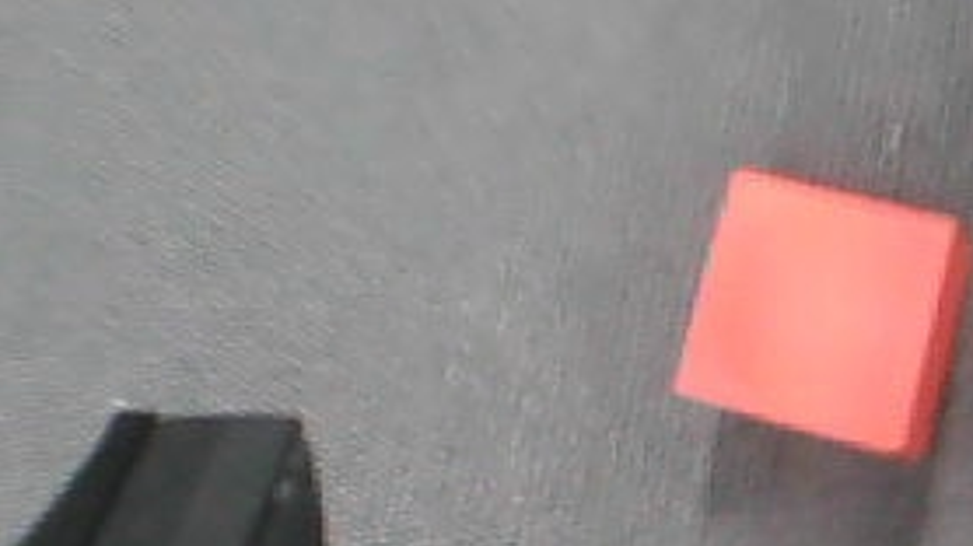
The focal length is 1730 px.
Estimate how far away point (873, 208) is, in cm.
24.8
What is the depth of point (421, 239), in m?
0.297
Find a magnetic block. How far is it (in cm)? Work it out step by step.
Position in the image: (827, 316)
Edge pixels: (798, 430), (858, 192)
Span in the image = sqrt((858 - 798)^2 + (430 - 192)^2) = 245 px
Real span ≈ 3.5 cm
Depth = focal length * real span / span in the image = 1730 * 3.5 / 245 = 24.7 cm
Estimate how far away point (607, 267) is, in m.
0.289
